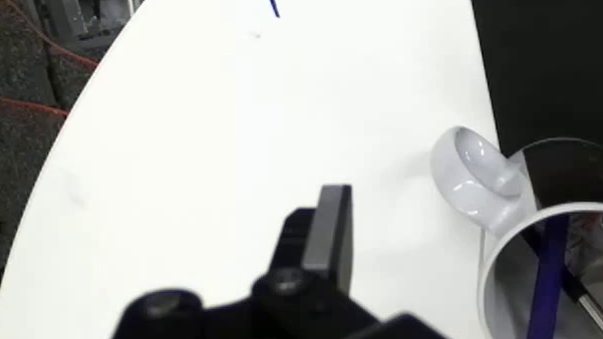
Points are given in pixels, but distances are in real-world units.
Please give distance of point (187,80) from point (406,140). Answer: It's about 12.7 centimeters.
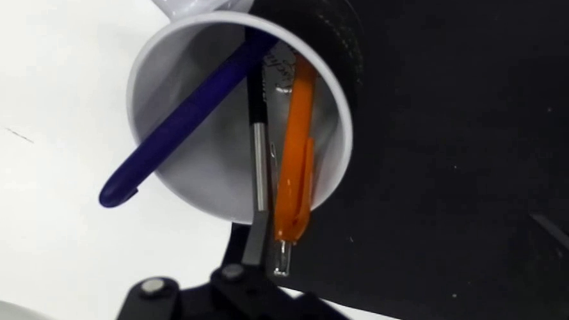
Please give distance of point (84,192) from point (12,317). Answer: It's about 21.5 centimeters.
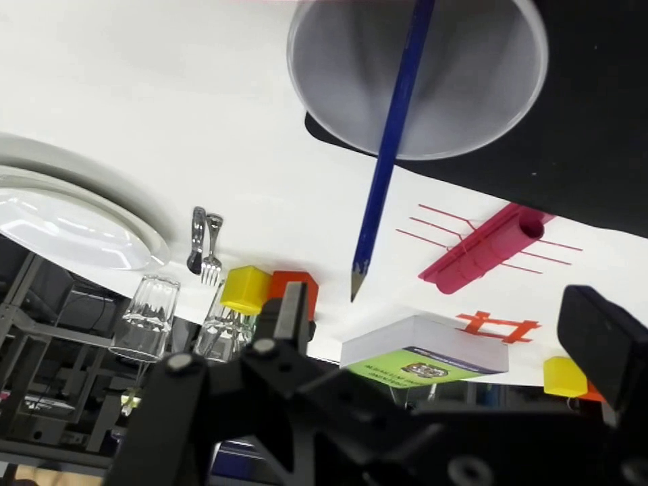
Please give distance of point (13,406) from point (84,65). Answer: It's about 334.2 centimeters.
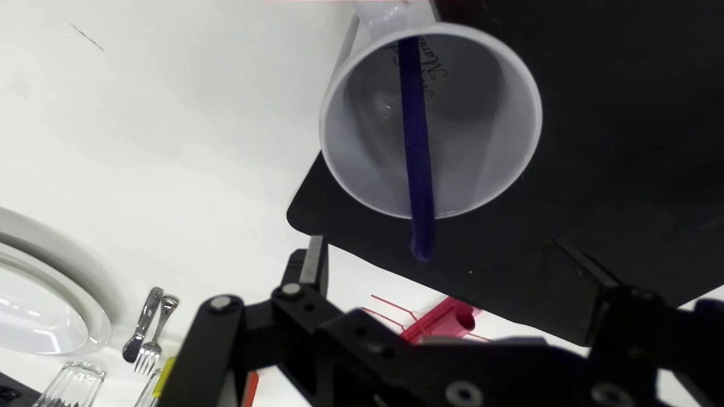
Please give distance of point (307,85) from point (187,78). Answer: It's about 8.0 centimeters.
